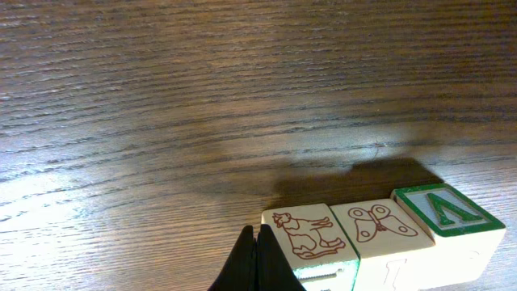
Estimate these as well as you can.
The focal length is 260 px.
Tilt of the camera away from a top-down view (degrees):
29 deg
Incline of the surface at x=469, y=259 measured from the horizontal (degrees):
3 deg
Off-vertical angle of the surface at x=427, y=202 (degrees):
4 deg
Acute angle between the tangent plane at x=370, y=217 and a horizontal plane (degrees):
87 deg
